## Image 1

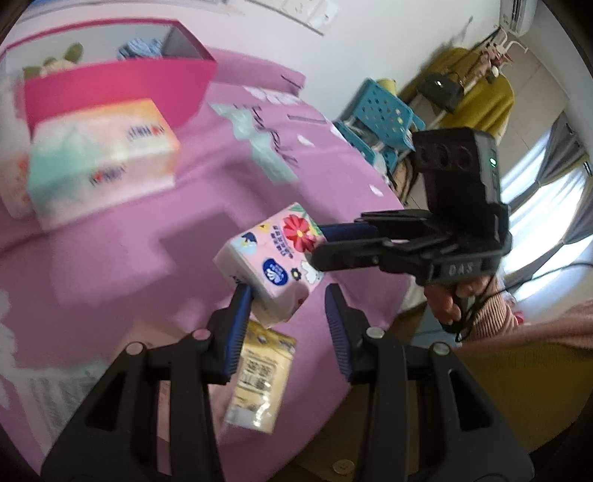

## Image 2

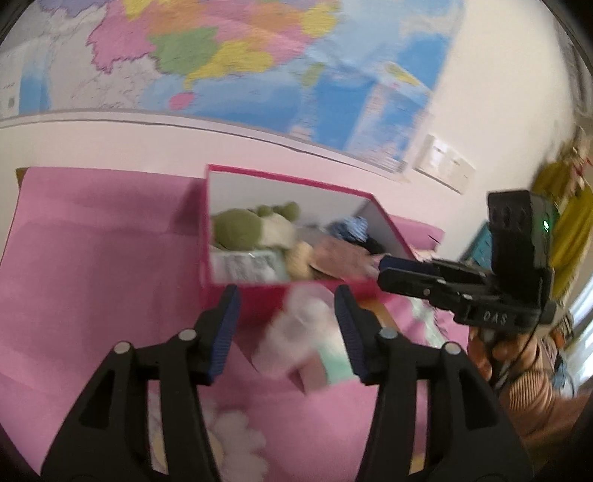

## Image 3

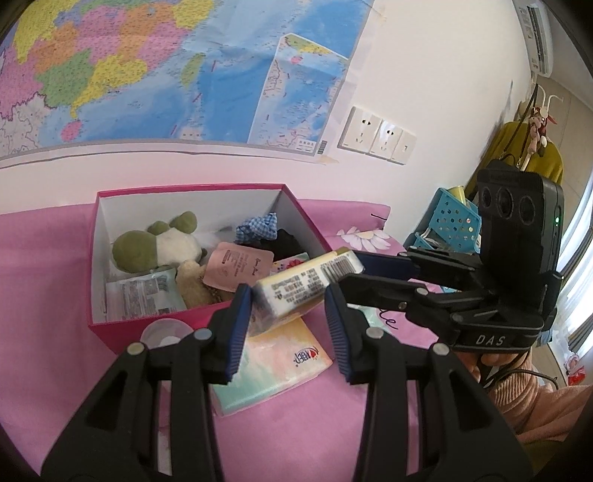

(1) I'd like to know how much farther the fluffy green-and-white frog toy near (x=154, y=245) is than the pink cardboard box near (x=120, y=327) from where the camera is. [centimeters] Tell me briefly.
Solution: Approximately 10.3 centimetres.
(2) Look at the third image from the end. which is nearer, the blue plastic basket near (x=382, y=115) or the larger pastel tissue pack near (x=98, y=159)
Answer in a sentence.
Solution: The larger pastel tissue pack sits closer.
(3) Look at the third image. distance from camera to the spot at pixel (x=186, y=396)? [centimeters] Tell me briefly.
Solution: Depth: 4.8 centimetres.
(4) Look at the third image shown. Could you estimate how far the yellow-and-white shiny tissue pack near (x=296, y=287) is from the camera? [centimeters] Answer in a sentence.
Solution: I'd estimate 12.0 centimetres.
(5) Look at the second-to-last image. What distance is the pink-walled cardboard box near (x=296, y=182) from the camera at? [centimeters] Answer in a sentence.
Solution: The depth is 32.2 centimetres.
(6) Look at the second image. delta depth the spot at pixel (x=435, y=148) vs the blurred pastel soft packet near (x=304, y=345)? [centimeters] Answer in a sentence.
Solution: The spot at pixel (x=435, y=148) sits 23.1 centimetres further back.
